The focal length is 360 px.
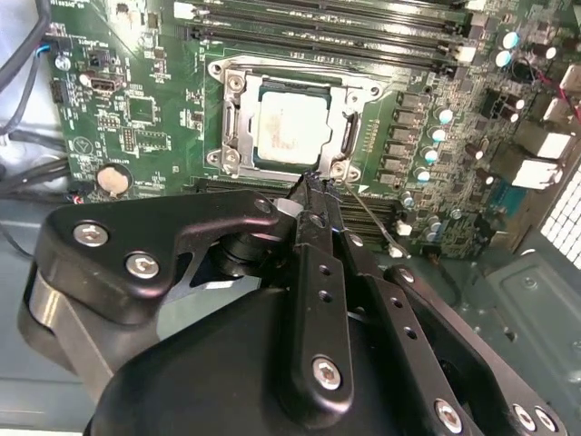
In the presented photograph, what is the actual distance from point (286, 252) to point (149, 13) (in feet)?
0.528

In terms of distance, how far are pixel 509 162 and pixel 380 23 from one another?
11.6cm

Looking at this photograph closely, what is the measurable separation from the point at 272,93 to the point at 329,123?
0.038m

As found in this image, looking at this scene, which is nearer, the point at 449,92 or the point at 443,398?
the point at 443,398

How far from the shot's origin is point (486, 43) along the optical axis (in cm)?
20.0

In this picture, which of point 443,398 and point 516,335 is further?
point 516,335

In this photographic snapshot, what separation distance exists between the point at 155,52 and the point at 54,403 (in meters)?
0.182

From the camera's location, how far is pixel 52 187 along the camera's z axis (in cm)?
26.2

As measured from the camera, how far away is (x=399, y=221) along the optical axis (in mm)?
250

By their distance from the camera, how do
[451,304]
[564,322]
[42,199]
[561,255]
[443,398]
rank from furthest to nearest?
[42,199]
[451,304]
[561,255]
[564,322]
[443,398]

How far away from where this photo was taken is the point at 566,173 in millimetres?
208

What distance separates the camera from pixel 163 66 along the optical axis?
0.206 metres

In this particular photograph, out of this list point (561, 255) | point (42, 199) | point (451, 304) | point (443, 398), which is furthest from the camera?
point (42, 199)

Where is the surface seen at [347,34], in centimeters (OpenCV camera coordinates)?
(3.2, -10.0, 19.6)

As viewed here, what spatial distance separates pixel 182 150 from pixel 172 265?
0.175 metres

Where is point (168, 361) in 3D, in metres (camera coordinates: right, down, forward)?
(-0.020, 0.024, 0.059)

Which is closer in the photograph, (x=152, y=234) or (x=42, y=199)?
(x=152, y=234)

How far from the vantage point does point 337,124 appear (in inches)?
8.59

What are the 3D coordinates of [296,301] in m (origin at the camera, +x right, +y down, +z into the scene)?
(0.002, 0.018, 0.078)

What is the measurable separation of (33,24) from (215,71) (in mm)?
108

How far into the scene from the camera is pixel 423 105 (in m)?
0.219

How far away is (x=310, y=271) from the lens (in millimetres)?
89

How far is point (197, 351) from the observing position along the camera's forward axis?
63 mm
